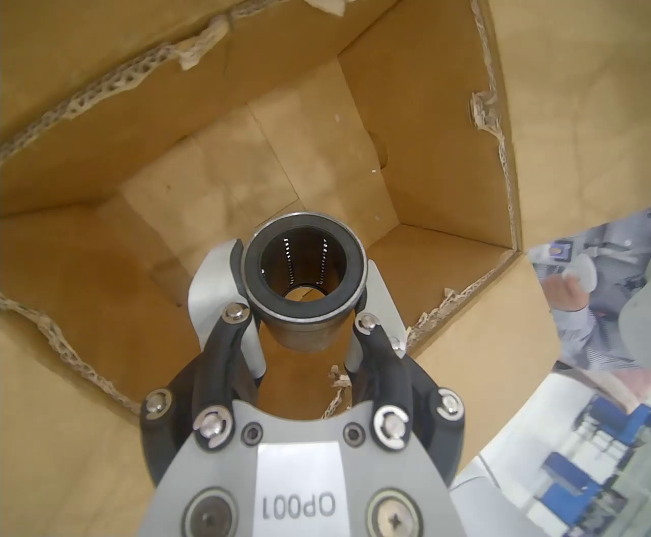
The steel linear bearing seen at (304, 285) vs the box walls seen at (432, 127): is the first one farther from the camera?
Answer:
No.
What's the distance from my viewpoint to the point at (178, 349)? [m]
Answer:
Close to 0.204 m.
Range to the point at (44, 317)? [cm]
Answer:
Close to 10.2 cm.
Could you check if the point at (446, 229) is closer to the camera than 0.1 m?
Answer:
No.
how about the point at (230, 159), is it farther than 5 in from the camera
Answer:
Yes.
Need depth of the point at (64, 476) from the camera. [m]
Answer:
Somewhere near 0.105 m.
